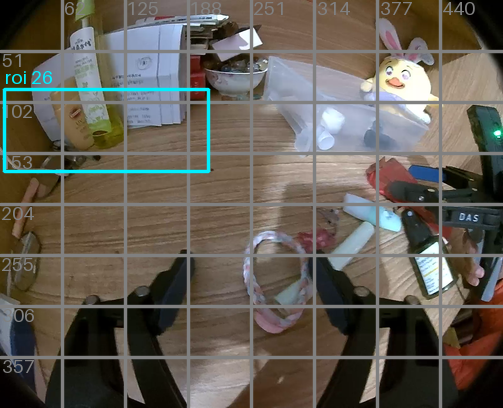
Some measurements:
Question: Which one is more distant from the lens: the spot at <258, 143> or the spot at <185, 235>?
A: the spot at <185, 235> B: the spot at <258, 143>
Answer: B

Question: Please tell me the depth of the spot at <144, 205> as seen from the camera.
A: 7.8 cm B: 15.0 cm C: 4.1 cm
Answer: B

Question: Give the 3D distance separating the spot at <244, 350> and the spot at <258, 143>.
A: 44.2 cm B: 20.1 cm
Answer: B

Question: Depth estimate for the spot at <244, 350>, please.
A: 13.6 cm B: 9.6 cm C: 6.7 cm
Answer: B

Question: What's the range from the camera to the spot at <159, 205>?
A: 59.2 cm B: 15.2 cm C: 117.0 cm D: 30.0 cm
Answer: B

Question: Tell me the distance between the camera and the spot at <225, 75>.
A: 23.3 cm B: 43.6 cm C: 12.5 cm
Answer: A

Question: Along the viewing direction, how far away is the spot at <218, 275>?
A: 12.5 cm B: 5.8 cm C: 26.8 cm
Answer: A

